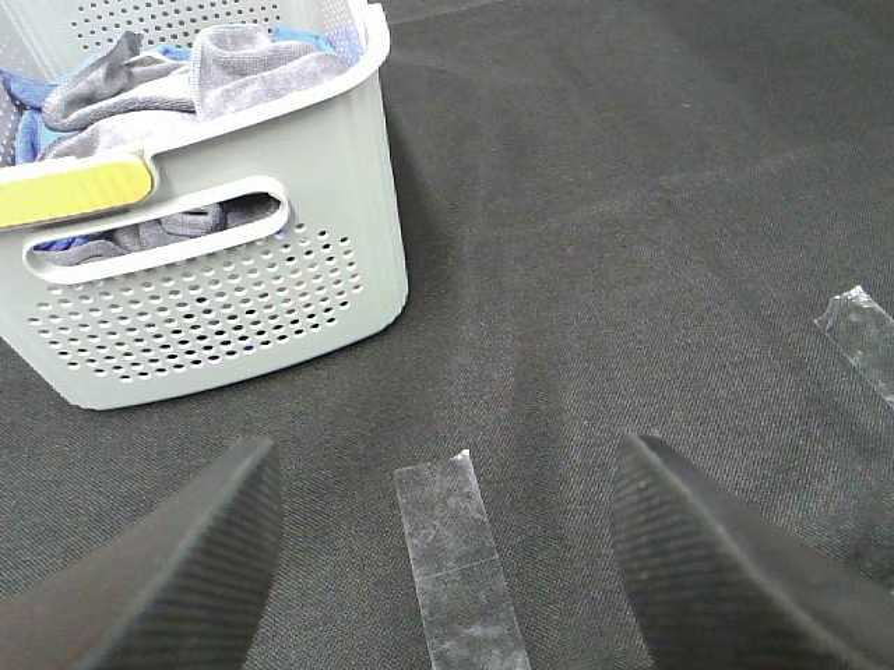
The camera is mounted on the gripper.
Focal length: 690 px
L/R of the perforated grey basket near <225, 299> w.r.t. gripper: left
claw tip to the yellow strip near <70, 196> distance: 247 mm
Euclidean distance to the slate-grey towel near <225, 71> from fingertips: 388 mm
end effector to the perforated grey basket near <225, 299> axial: 253 mm
